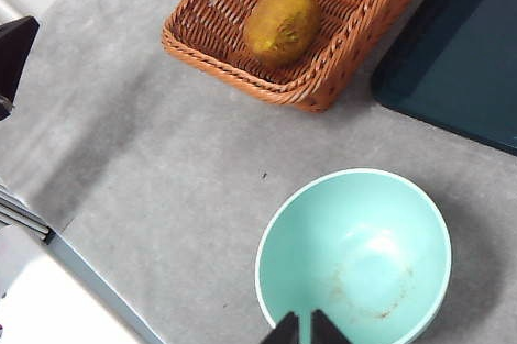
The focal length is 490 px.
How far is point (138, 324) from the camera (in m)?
0.402
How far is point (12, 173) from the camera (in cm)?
55.3
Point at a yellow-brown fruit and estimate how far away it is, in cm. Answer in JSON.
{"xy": [282, 24], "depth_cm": 41.2}
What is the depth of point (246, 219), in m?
0.402
